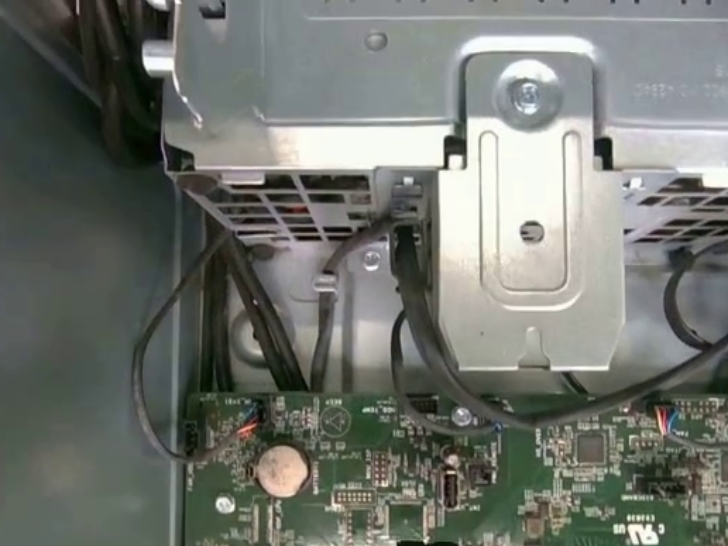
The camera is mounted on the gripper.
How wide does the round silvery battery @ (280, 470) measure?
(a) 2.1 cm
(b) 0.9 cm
(a) 2.1 cm

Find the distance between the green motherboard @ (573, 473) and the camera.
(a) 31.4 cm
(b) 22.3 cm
(b) 22.3 cm

